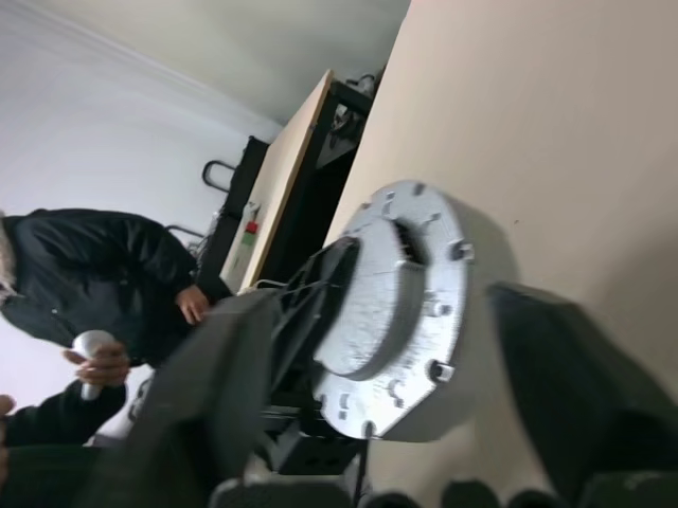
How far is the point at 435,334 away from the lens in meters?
0.107

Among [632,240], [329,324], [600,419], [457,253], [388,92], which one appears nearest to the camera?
[600,419]

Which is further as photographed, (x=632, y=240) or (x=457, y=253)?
(x=632, y=240)

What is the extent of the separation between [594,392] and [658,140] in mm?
194

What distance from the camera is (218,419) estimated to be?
68 millimetres

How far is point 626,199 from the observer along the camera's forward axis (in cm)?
20.7

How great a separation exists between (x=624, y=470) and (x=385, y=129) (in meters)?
0.542

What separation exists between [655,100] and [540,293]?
0.193 metres

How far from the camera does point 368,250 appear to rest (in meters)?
0.141

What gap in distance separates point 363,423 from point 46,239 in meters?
1.196

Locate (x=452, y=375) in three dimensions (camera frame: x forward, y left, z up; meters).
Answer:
(0.101, -0.029, -0.029)

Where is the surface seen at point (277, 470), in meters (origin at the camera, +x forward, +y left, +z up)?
(0.171, 0.023, -0.089)

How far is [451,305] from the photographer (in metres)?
0.105

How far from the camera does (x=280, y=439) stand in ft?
0.565

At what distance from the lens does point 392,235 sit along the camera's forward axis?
0.423 feet

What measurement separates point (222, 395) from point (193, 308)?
113.5 cm

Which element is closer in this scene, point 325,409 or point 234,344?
point 234,344

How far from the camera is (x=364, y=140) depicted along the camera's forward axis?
0.634 metres

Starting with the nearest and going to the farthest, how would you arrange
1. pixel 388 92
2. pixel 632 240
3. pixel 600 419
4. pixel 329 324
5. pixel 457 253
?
1. pixel 600 419
2. pixel 457 253
3. pixel 329 324
4. pixel 632 240
5. pixel 388 92

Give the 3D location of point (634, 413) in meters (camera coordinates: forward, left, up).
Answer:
(0.062, -0.045, -0.024)

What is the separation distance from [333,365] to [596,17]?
29.1cm

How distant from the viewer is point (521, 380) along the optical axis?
85mm

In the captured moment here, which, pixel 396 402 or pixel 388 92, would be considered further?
pixel 388 92
